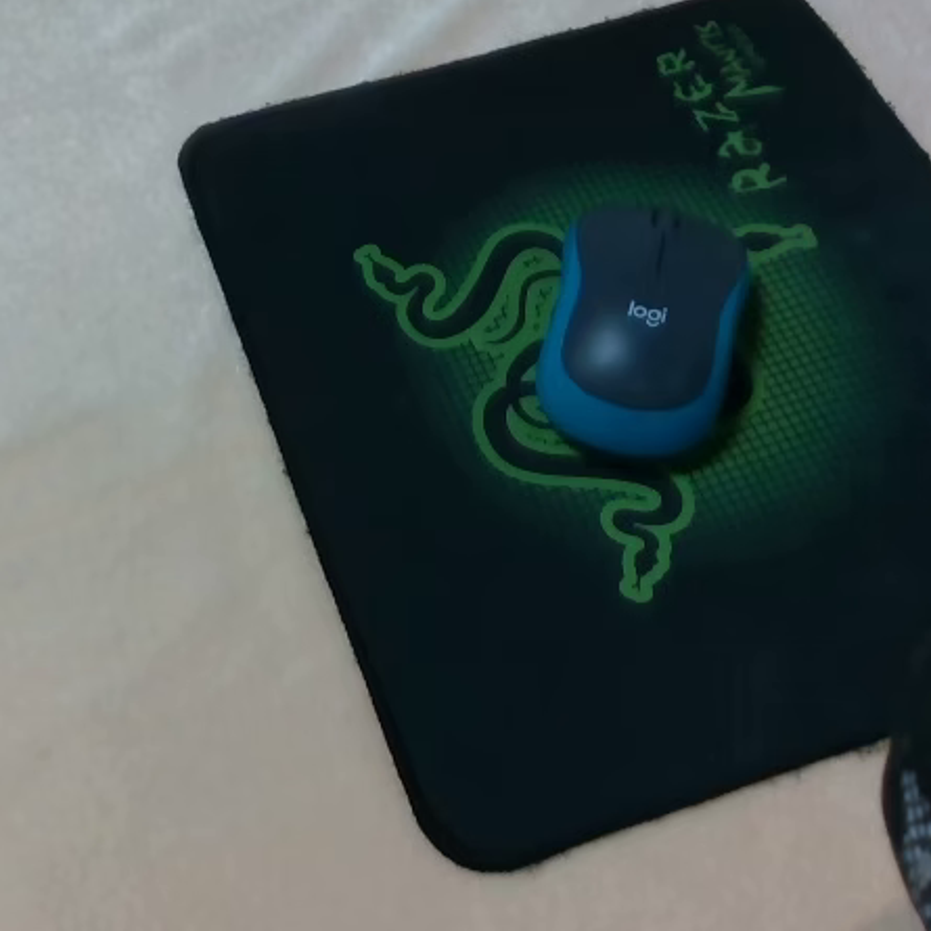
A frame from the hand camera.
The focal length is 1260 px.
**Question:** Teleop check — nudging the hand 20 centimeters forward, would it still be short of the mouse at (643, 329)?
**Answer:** Yes

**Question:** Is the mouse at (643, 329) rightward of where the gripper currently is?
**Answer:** Yes

